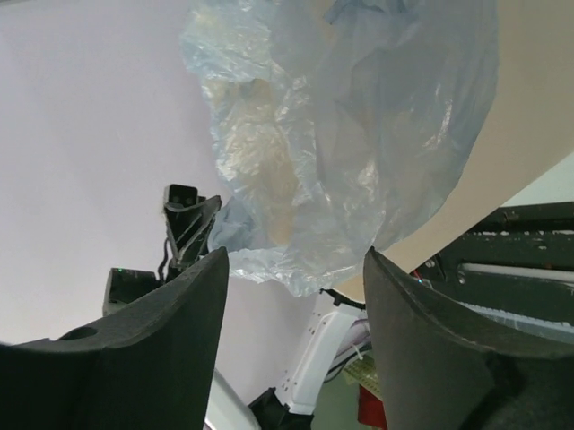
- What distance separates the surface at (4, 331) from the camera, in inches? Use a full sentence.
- The depth of the surface at (4, 331) is 29.6 inches.
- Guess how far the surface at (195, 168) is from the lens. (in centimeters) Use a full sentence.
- Measured from the camera, the surface at (195, 168) is 88.2 centimeters away.
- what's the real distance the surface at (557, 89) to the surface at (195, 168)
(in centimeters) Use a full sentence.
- The distance of the surface at (557, 89) from the surface at (195, 168) is about 74.1 centimeters.
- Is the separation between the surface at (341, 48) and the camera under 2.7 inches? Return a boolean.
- false
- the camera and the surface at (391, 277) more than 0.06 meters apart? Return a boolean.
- true
